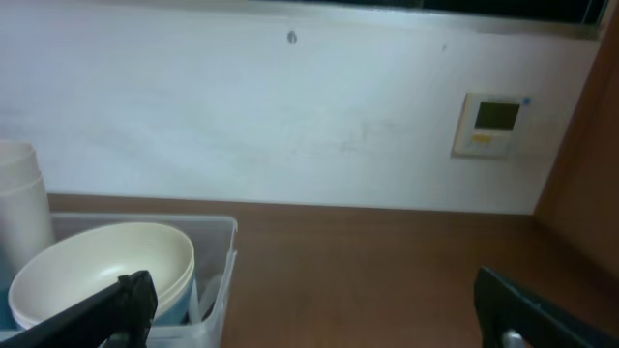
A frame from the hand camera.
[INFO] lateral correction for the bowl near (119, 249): Left
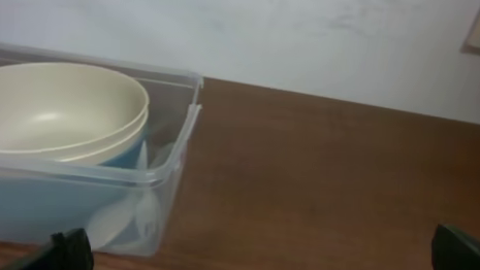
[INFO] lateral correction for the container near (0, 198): Left
